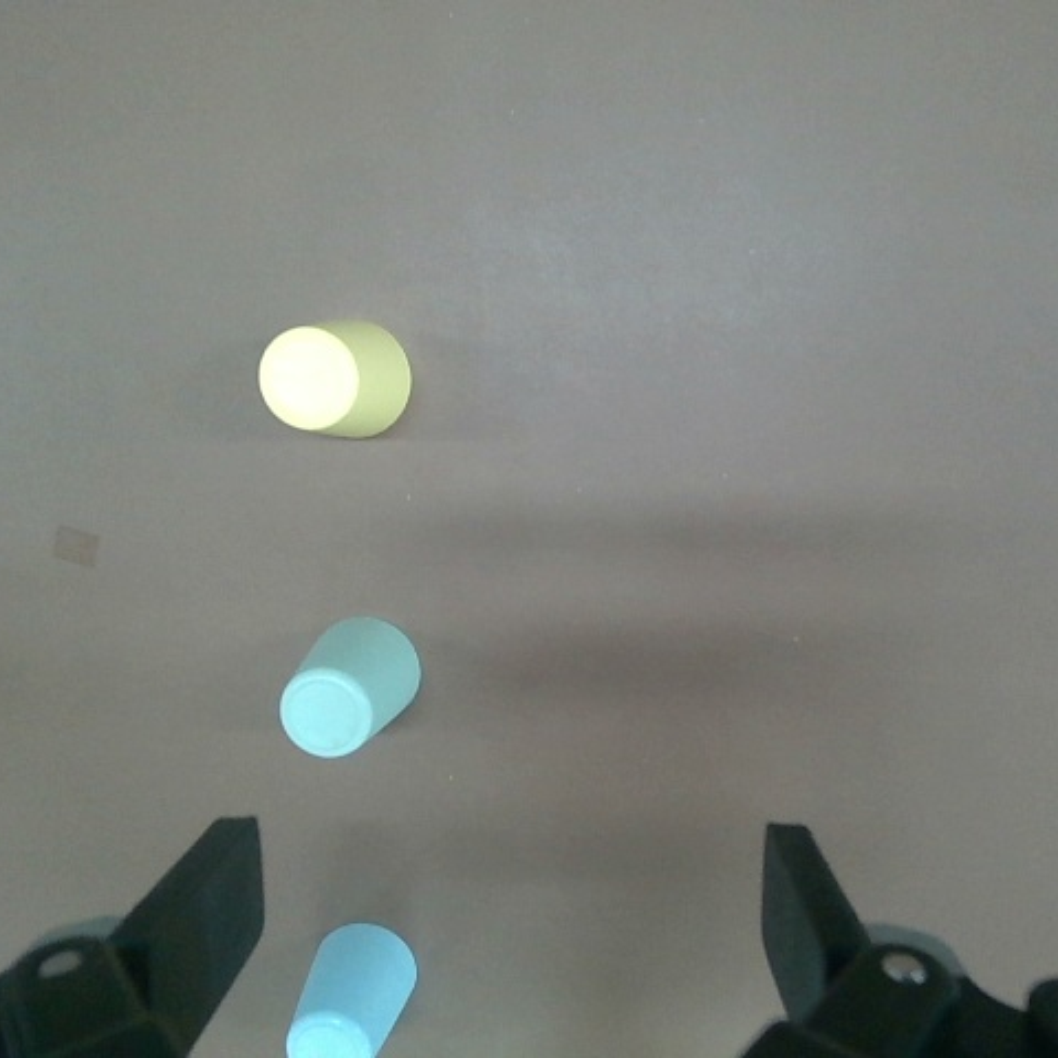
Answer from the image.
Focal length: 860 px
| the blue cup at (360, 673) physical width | 6.5 centimetres |
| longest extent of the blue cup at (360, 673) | 10.2 centimetres |
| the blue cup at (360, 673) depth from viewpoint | 50.6 centimetres |
